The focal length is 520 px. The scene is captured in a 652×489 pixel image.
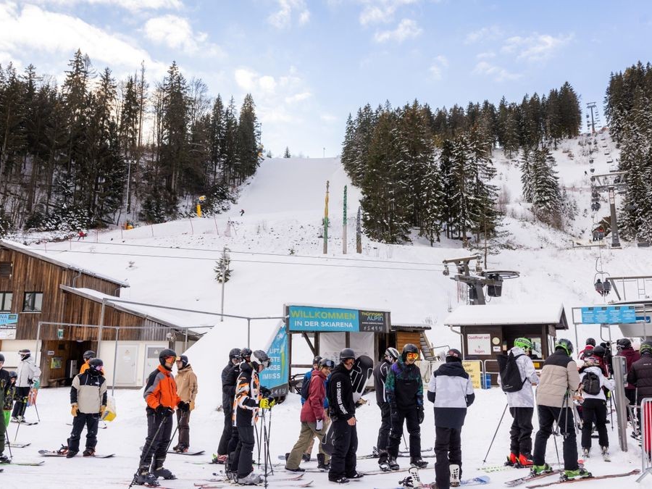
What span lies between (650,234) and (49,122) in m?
61.1

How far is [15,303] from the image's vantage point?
26032 mm

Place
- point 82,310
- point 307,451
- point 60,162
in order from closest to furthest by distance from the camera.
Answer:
point 307,451 → point 82,310 → point 60,162

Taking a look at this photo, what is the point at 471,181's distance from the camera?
52080 mm

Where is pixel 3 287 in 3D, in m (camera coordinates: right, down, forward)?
(-16.09, 2.13, 26.19)

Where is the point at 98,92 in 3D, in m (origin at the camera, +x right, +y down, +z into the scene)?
(-26.89, -17.97, 61.99)

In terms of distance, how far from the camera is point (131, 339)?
24.7 metres

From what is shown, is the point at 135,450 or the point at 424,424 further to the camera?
the point at 424,424

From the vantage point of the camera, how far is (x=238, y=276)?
36582 millimetres

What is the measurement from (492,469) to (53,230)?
1999 inches

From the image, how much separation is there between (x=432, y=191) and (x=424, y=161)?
148 inches

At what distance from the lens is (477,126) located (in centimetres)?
6135

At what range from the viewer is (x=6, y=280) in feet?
86.0

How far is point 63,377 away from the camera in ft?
88.4

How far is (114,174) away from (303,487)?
57.5m

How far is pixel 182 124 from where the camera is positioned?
6524cm

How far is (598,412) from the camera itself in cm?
759

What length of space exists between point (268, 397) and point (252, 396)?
0.56 m

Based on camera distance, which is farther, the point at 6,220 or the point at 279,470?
the point at 6,220

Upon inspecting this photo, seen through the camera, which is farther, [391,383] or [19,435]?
[19,435]

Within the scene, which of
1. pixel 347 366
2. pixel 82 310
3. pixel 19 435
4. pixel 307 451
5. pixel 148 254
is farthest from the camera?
pixel 148 254

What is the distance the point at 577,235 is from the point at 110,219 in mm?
50295

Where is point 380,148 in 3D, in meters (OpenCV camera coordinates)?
(5.54, -9.66, 52.92)
